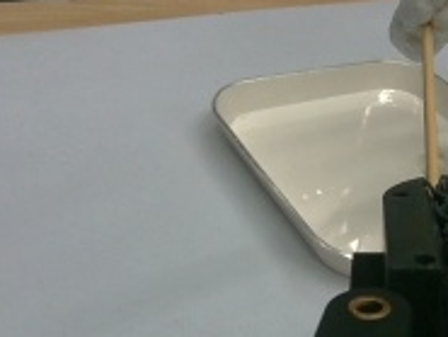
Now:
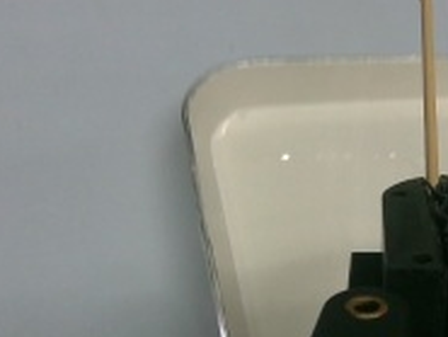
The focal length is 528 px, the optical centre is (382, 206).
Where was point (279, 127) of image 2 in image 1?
[269, 121]
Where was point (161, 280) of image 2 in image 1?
[231, 208]
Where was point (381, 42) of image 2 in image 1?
[315, 66]
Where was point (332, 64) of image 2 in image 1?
[294, 76]
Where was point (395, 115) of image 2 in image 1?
[341, 104]
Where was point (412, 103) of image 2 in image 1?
[349, 96]
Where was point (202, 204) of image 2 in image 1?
[249, 154]
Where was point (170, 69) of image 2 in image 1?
[181, 100]
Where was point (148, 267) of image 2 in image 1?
[220, 204]
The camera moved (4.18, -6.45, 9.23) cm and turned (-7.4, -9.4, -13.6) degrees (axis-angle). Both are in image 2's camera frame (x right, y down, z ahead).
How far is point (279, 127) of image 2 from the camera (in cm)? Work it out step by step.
Match in image 1: (269, 121)
Lens distortion: small
Without the rotation = (269, 121) rotated by (7.4, 9.4, 13.6) degrees = (386, 37)
Shift in x = 386 - 279 = 107 px
Pixels from centre = 386 - 382 = 4 px
Depth = (focal length × move right - pixels from centre × move ahead) / shift = (528 × 4.18 - 4 × 9.23) / 107 = (2207.04 - 36.92) / 107 = 2170.12 / 107 = 20.3 cm
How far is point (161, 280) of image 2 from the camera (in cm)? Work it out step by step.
Match in image 1: (231, 208)
Lens distortion: small
Without the rotation = (231, 208) rotated by (7.4, 9.4, 13.6) degrees = (331, 116)
Shift in x = 331 - 161 = 170 px
Pixels from centre = 331 - 382 = -51 px
Depth = (focal length × move right - pixels from centre × move ahead) / shift = (528 × 4.18 - (-51) × 9.23) / 170 = (2207.04 - (-470.73)) / 170 = 2677.77 / 170 = 15.8 cm
